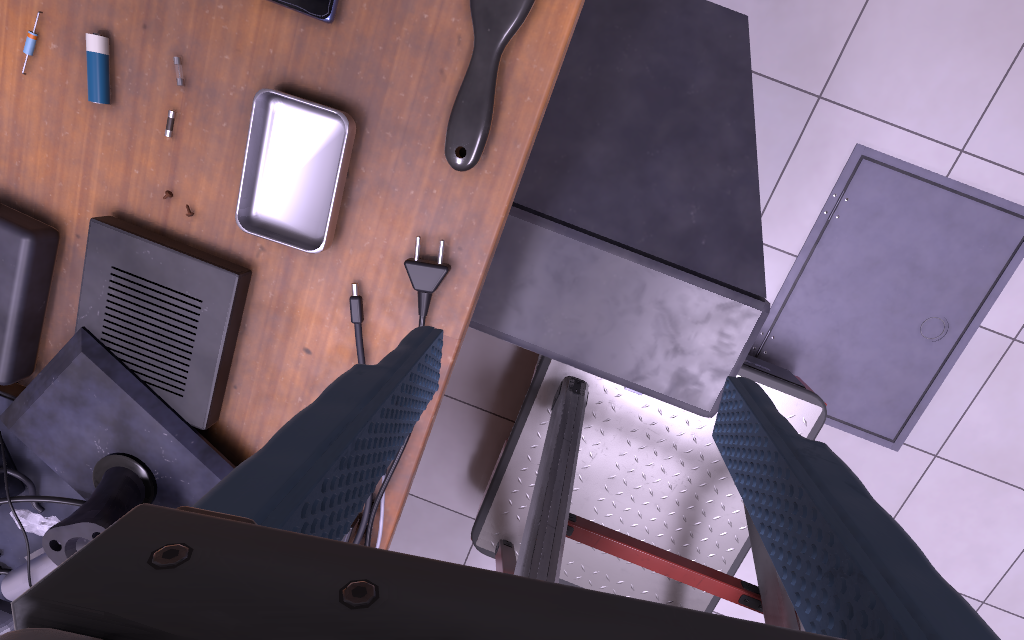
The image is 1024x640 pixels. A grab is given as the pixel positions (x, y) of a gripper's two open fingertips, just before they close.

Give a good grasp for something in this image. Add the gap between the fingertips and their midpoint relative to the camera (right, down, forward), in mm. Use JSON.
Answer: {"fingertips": [[83, 65], [124, 72]], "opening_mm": 34, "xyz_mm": [-316, -194, 439]}

